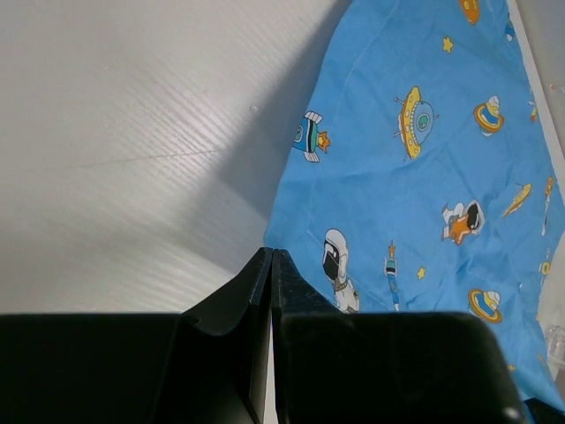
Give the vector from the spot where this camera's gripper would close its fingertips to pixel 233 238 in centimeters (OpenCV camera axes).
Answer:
(-2.5, -0.4, 5.5)

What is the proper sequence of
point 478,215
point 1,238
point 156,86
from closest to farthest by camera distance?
point 1,238 < point 156,86 < point 478,215

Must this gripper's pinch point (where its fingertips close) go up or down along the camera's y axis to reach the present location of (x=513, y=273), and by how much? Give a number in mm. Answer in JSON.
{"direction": "down", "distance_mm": 56}

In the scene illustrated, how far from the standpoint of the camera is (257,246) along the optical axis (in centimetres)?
21.5

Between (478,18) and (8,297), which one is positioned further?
(478,18)

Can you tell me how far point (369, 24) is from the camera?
22.8cm

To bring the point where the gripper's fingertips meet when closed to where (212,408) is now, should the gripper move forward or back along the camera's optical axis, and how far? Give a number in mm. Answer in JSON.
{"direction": "back", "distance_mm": 101}

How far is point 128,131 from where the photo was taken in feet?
0.533

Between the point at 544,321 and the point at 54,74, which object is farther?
the point at 544,321

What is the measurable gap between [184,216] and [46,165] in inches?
2.59

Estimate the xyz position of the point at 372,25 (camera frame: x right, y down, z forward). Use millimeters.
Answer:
(59, -129, 230)

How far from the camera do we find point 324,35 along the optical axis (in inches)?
8.70

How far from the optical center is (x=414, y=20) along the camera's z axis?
0.830ft

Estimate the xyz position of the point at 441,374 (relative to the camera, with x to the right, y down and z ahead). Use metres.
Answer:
(0.014, 0.014, 0.030)

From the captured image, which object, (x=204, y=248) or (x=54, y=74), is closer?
(x=54, y=74)

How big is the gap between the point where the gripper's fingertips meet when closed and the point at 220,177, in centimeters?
6.6

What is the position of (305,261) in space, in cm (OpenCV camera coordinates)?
(1.2, 2.6, 20.4)

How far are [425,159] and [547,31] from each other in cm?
24.5

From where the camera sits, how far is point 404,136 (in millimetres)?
265

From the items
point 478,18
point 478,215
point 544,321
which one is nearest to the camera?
point 478,18

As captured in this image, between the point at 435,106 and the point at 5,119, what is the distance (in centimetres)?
28.1

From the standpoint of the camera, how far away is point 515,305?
425 millimetres

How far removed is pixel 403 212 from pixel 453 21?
6.41 inches

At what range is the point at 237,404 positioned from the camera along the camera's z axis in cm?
6.5

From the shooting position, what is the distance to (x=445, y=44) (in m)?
0.278

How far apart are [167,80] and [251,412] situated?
0.153m

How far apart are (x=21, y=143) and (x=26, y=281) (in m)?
0.059
